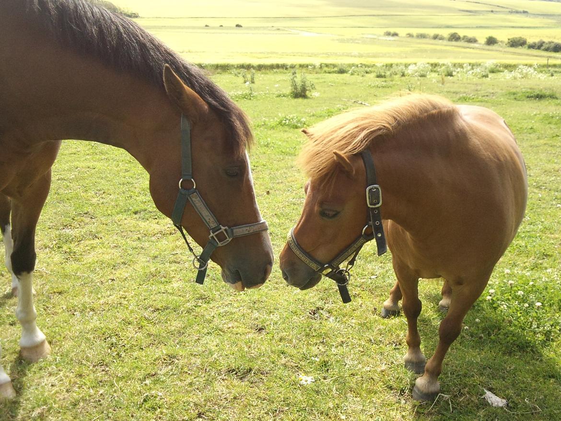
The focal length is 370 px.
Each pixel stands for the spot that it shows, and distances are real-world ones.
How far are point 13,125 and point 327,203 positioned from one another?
1.97 m

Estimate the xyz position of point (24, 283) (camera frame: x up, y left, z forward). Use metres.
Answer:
(-0.66, 2.34, 3.37)

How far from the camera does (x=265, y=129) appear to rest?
10836 millimetres

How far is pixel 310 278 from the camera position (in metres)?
2.57

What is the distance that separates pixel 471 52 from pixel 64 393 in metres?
55.5

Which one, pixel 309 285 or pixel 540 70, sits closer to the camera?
pixel 309 285

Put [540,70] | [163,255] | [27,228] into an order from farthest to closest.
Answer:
[540,70] → [163,255] → [27,228]

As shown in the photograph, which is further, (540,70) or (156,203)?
(540,70)

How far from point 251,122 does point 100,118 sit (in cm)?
89

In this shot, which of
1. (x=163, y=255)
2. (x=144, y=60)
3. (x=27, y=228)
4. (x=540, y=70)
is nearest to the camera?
(x=144, y=60)

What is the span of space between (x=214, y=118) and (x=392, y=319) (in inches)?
115

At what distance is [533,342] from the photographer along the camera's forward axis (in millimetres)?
3494

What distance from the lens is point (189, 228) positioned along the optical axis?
227 cm

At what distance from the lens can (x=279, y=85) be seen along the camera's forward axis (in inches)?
768

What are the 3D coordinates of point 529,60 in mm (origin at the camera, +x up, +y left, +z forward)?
(14529, -24152, 35719)

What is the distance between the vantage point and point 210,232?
2.24 m

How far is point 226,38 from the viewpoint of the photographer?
4969 centimetres

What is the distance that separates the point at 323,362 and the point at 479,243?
66.6 inches

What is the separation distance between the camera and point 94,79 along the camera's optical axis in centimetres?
211

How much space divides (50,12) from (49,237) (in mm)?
4035

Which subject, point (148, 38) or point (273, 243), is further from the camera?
point (273, 243)

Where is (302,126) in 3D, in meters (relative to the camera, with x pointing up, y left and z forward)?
(2.48, -0.66, 10.84)

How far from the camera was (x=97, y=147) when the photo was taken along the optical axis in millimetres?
9172
